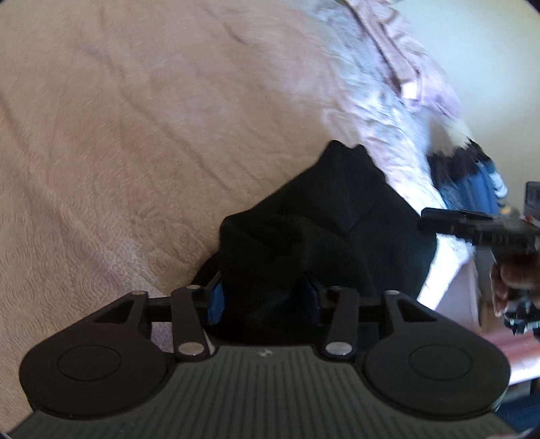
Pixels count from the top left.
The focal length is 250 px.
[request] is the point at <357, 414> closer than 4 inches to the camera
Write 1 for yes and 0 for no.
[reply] 1
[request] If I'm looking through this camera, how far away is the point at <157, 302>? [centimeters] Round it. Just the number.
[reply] 9
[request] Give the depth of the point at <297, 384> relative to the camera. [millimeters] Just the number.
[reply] 48
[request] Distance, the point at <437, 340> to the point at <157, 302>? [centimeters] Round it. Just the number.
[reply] 10
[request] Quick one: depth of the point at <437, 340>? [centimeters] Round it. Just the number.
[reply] 5
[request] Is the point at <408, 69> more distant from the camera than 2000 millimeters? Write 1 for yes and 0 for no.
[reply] 0
